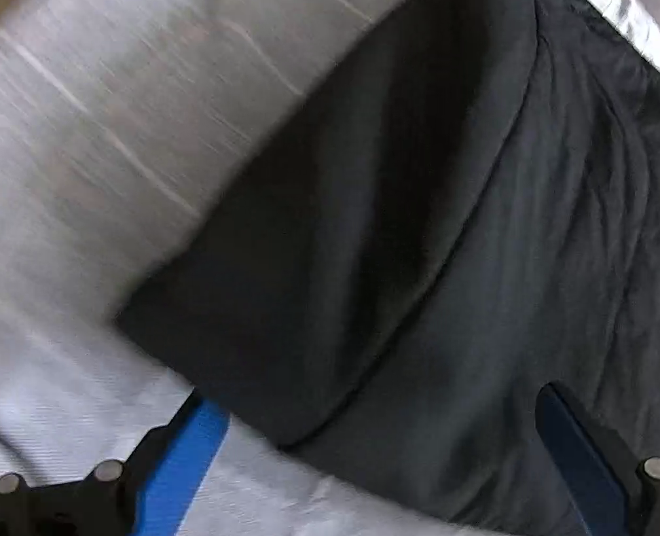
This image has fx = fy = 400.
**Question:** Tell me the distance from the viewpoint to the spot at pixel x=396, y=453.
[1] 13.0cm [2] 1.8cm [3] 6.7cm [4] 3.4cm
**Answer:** [1] 13.0cm

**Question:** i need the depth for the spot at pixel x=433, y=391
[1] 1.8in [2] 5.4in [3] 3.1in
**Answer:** [2] 5.4in

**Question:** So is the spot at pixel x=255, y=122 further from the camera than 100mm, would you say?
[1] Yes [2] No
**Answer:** [1] Yes

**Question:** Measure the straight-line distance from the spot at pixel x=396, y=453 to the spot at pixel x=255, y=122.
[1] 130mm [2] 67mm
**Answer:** [1] 130mm

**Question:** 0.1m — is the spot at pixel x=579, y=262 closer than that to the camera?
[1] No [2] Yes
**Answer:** [1] No

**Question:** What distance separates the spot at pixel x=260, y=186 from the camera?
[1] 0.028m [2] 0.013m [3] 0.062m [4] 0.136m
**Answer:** [4] 0.136m

